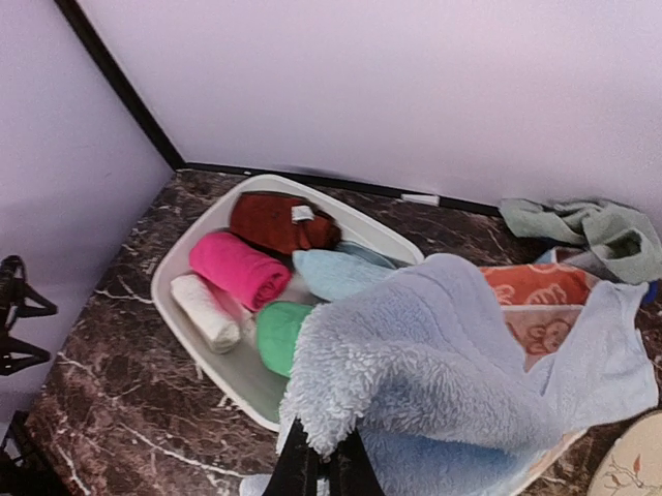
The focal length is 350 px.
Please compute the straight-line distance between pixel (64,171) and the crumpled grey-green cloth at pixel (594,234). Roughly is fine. 91 cm
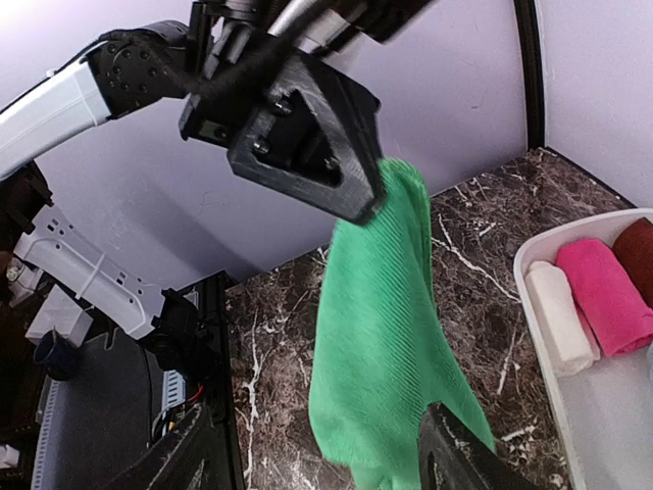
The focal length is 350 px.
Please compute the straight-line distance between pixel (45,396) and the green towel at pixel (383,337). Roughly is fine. 84 cm
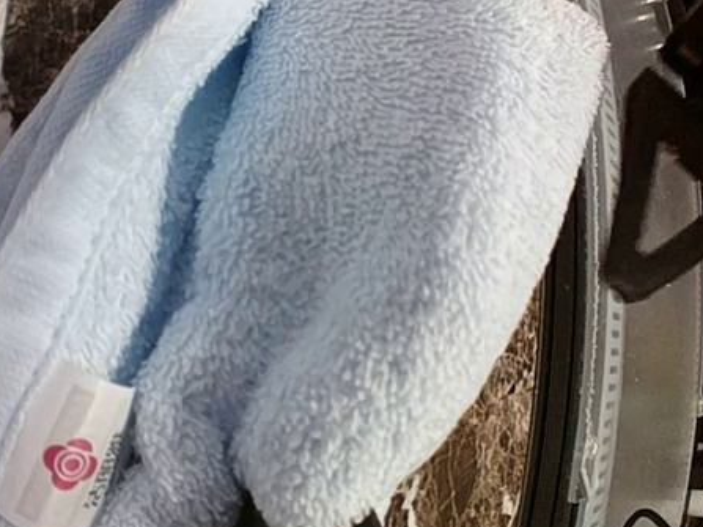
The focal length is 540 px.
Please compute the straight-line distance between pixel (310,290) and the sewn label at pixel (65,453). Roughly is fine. 5 cm
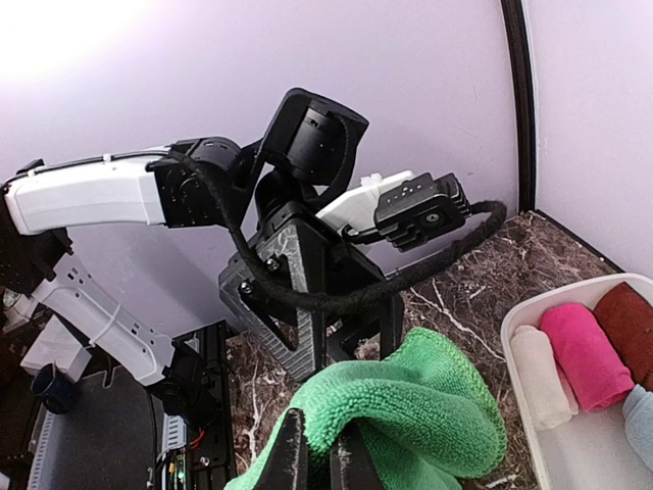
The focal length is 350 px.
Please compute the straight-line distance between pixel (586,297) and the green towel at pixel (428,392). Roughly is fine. 46 cm
